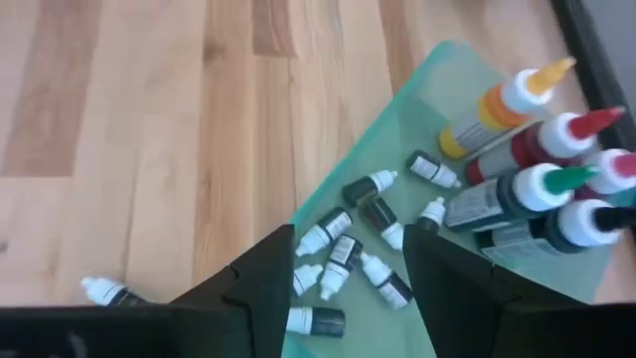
How big is the gap between the gripper tips and the white cap at pixel [581, 233]? I need it in inches.
Answer:
6.7
Along the gripper frame's vertical axis, how far is the bottle at pixel [513, 99] from where the gripper points? I need it in inches. Positive means down.
Answer:
-1.2
So is the bottle at pixel [513, 99] left of the fingers, or right of them?
Answer:
right
Measured only along the gripper's pointing direction, how far away from the fingertips is the bottle at pixel [513, 99]? I need it in inches.
Answer:
5.0
